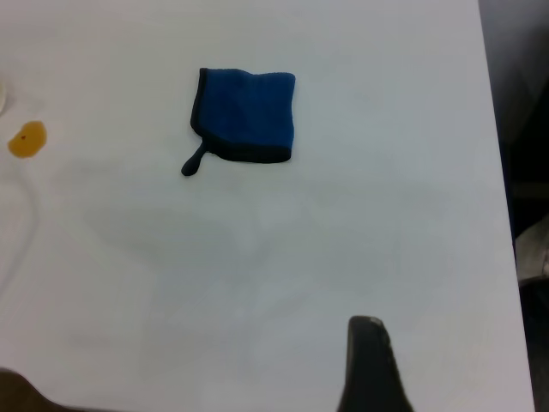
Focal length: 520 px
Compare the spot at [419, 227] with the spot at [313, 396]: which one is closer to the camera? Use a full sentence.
The spot at [419, 227] and the spot at [313, 396] differ in depth, and the closer of them is the spot at [313, 396].
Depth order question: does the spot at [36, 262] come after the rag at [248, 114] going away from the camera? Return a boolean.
false
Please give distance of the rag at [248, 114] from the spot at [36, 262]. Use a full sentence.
distance from the rag at [248, 114] to the spot at [36, 262] is roughly 266 millimetres
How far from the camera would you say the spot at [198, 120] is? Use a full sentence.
The distance from the camera to the spot at [198, 120] comes out to 581 millimetres.
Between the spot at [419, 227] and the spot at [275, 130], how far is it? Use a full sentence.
The Euclidean distance from the spot at [275, 130] to the spot at [419, 227] measures 183 millimetres.
